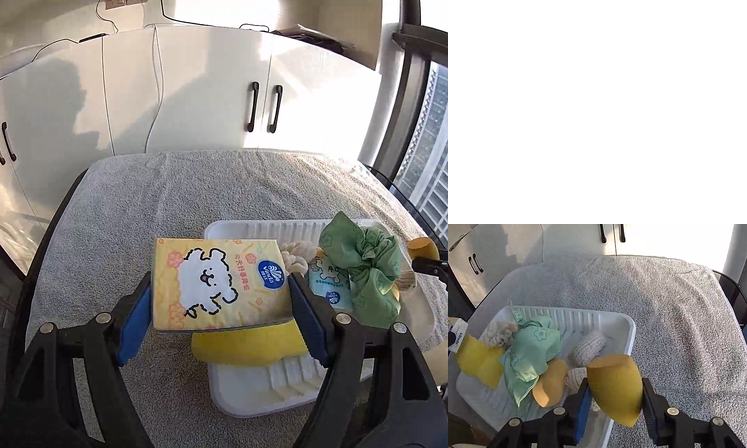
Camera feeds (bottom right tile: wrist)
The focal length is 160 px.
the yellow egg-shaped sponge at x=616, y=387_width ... 0.034 m
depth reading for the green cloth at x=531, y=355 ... 0.130 m
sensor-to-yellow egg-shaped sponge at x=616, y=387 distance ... 0.093 m
